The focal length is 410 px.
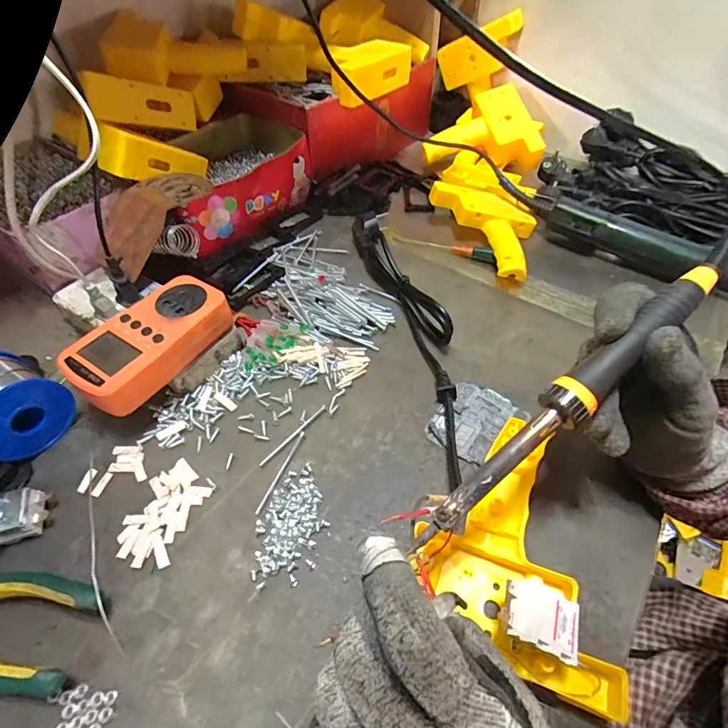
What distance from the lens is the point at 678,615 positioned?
0.362 metres

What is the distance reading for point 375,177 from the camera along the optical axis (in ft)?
1.944

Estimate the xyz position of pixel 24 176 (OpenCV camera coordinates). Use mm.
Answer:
(-416, -230, 501)

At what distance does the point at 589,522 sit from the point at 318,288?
32.1 cm

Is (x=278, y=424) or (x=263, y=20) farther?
(x=263, y=20)

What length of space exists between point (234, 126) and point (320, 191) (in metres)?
0.165

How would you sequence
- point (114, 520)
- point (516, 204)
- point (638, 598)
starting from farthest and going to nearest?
point (516, 204) > point (114, 520) > point (638, 598)

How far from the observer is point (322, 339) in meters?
0.397

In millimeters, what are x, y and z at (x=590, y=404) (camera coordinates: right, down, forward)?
(116, 21, 210)

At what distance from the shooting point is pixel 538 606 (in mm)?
219

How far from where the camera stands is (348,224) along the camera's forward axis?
0.538 m

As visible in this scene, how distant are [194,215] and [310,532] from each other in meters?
0.353

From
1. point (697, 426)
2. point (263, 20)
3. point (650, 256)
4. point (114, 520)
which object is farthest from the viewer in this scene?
point (263, 20)

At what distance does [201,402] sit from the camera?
35.4 centimetres

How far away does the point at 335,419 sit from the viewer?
1.145ft

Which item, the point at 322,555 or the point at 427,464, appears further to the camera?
the point at 427,464

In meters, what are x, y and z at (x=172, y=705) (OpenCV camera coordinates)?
(-0.107, 0.191, 0.229)

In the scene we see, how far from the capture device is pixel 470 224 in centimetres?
49.6

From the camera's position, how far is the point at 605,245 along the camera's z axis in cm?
46.9

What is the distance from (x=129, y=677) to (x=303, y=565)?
0.113 m

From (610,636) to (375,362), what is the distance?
0.256 metres

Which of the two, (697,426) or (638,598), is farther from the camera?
(638,598)

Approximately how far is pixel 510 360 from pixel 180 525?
311 mm
